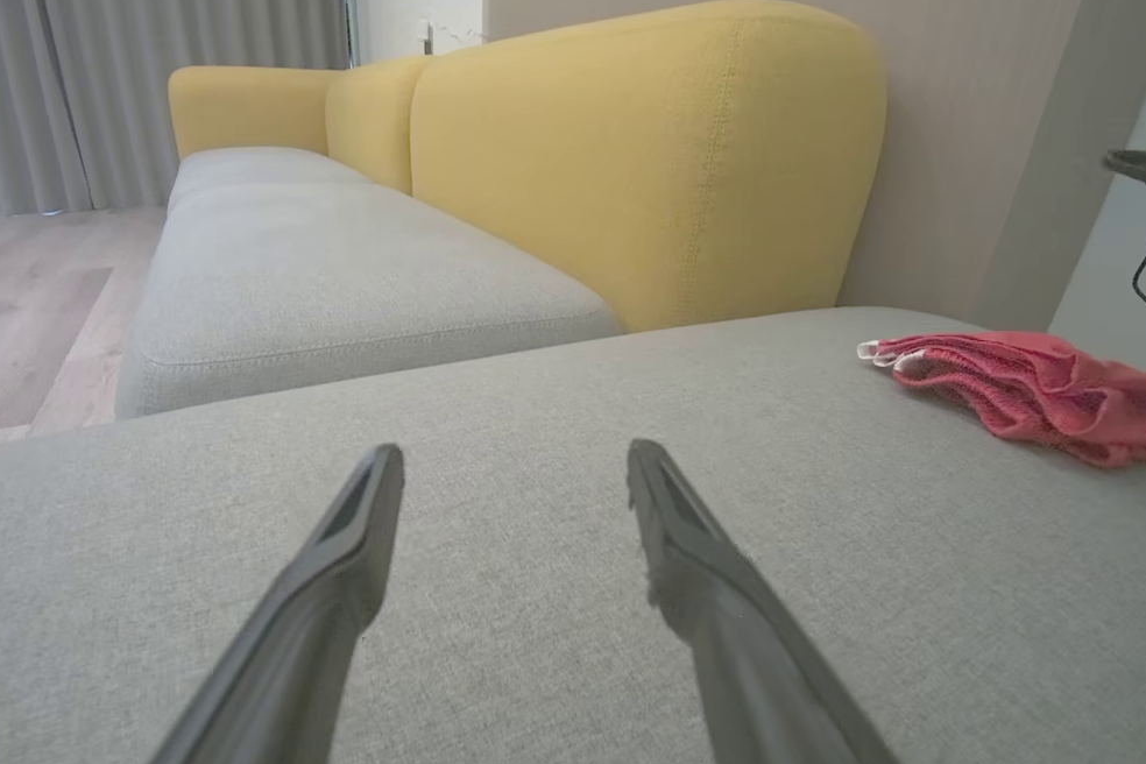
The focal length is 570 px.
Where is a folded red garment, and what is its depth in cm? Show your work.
Position in the image: (1047, 393)
Edges: (1029, 443), (1059, 338)
Span in pixels = sqrt((1059 - 1029)**2 + (443 - 338)**2) = 109 px
Physical span ~ 6.3 cm
Distance = focal length * physical span / span in pixels = 570 * 6.3 / 109 = 32.9 cm
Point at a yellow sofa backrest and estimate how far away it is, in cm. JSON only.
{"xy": [639, 153], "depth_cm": 70.2}
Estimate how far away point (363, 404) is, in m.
0.360
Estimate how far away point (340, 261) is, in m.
0.712
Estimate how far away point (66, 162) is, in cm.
291.3
